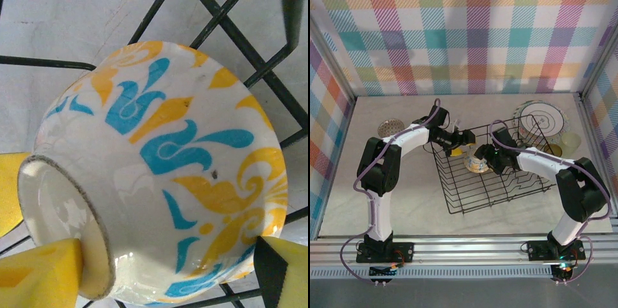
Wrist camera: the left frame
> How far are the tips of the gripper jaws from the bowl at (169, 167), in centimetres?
Roughly 3.7 cm.
